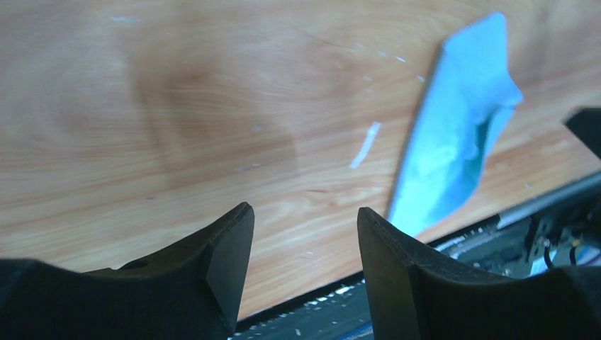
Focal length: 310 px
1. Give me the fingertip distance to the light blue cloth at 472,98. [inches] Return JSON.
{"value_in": 6.2}
